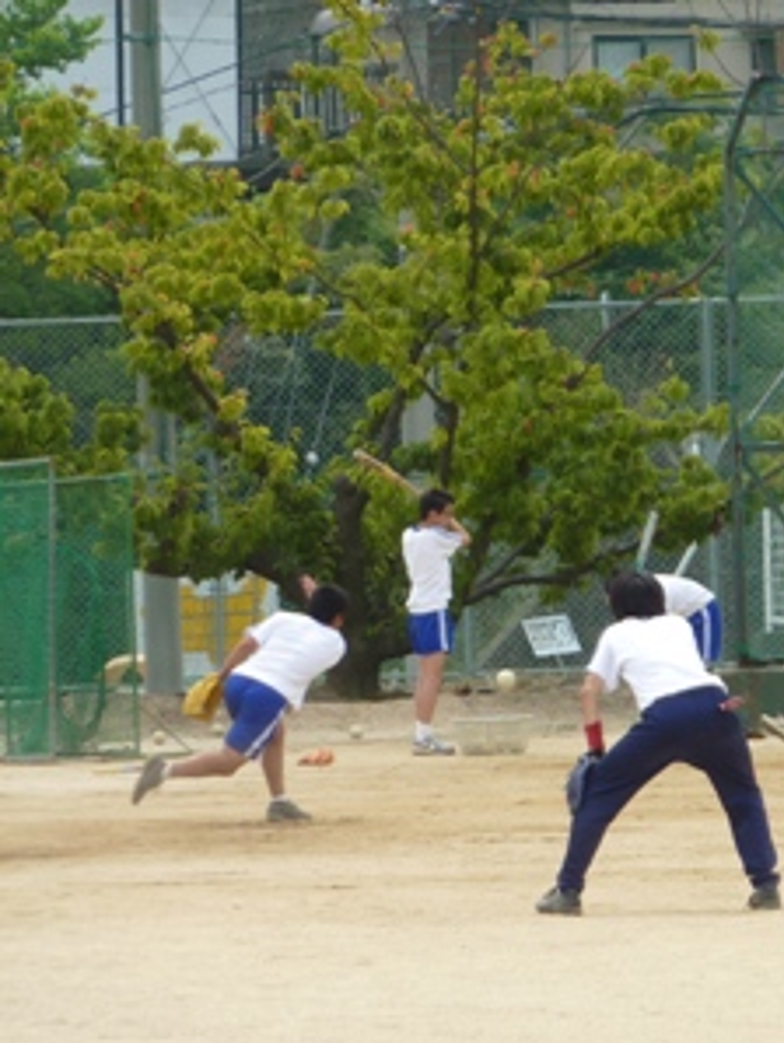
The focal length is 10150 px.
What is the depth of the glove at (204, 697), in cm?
5150.0
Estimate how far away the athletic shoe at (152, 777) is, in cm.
5130.0
